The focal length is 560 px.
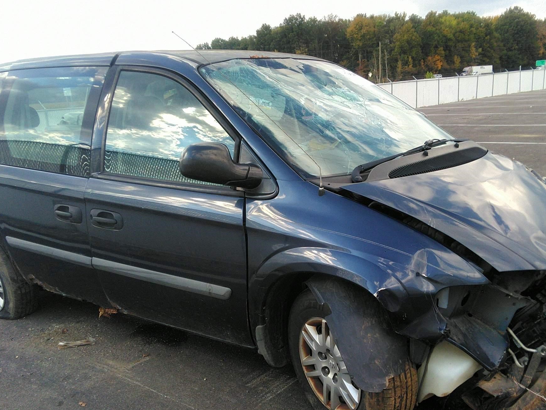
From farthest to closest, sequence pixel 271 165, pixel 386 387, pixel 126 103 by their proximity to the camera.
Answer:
1. pixel 126 103
2. pixel 271 165
3. pixel 386 387

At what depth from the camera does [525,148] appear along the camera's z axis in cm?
1162

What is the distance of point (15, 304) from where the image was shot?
14.9 ft

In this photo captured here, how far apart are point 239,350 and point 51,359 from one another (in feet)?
4.27

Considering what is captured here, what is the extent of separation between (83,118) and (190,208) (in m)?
1.14

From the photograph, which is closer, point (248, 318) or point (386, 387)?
point (386, 387)

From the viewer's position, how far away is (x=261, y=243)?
2.79 meters

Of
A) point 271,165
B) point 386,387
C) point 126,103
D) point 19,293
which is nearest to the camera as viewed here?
point 386,387

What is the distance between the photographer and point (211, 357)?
370 cm

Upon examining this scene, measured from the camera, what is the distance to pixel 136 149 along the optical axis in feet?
11.2

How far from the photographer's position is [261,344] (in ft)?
9.72

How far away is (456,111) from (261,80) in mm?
22906

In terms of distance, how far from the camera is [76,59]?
399cm

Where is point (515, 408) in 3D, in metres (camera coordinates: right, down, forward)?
(1.08, 0.90, 2.38)

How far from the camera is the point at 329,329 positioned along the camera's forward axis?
262 cm

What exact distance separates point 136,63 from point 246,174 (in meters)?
1.22

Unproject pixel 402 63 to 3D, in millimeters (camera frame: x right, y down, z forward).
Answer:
(17099, -18508, 74118)

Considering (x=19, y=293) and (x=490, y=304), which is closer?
(x=490, y=304)

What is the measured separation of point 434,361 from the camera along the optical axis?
7.92 ft

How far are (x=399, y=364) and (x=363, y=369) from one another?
16 cm

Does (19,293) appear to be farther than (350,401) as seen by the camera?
Yes

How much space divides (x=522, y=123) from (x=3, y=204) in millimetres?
15963

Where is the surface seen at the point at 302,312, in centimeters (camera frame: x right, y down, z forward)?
(15, 53, 276)
